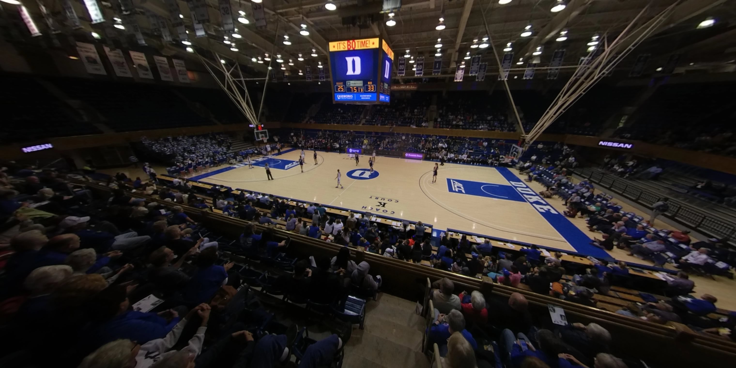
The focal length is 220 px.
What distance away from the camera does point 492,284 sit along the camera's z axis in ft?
12.9

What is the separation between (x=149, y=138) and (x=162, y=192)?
17.9 meters

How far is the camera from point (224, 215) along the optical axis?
676 centimetres

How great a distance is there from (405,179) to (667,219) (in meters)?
14.9

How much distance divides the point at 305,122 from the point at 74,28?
2281 centimetres

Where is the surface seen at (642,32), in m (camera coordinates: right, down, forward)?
(15.49, -8.55, 12.23)

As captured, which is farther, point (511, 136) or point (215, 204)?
point (511, 136)

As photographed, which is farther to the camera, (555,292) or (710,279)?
(710,279)

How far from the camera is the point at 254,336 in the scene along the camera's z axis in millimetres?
2947

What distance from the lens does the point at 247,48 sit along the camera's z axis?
20.4 metres

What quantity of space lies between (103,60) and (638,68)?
4543 centimetres

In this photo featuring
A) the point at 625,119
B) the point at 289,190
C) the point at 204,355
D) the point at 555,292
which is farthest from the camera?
the point at 625,119

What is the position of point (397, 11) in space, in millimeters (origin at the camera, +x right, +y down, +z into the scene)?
(1615, -9406, 11812)

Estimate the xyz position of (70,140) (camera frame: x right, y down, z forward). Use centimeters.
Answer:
(-2301, -335, 1680)

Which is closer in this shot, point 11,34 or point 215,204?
point 215,204

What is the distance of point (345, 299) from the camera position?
398cm

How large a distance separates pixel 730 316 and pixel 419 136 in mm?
27027

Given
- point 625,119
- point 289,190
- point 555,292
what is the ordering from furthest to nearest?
point 625,119 → point 289,190 → point 555,292

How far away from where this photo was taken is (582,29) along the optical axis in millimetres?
14469

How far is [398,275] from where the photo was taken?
4609 mm

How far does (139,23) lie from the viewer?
14445 mm

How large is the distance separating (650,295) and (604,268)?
1.05 metres

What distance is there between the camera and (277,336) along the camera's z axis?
2.56m
